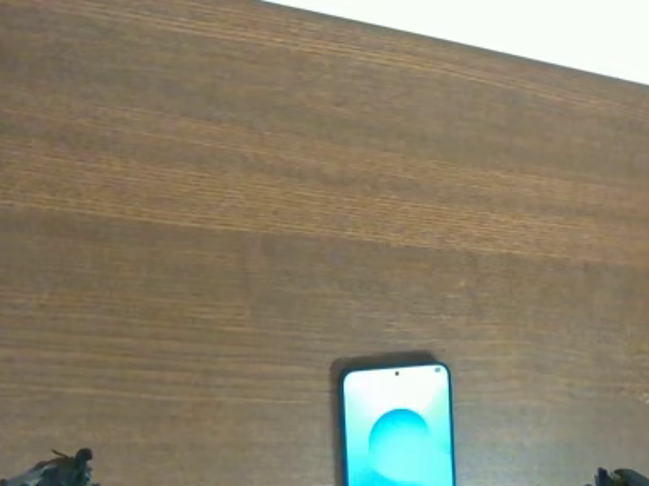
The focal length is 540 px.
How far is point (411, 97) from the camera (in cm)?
37.4
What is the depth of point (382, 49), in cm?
36.9
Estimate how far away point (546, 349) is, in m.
0.396
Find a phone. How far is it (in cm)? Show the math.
Position in the image: (397, 394)
Endpoints: (345, 485), (454, 480)
Size in pixels = √((454 - 345)² + (485 - 480)²) = 109 px
Physical size ≈ 7.3 cm
Distance = focal length × physical size / size in pixels = 540 × 7.3 / 109 = 36.2 cm
